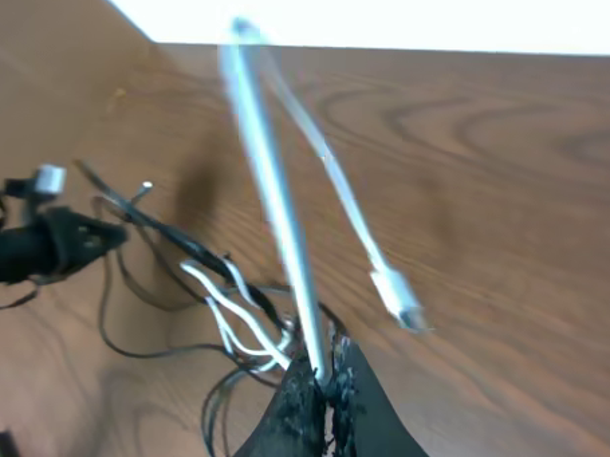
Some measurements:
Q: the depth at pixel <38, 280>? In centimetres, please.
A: 50.7 centimetres.
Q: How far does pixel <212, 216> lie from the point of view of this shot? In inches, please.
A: It's roughly 24.7 inches from the lens.
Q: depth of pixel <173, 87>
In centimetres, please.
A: It's roughly 85.8 centimetres from the lens.
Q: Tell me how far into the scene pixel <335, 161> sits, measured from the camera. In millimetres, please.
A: About 534 millimetres.
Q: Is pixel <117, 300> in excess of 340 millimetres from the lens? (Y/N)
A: Y
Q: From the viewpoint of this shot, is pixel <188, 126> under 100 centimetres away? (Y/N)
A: Y
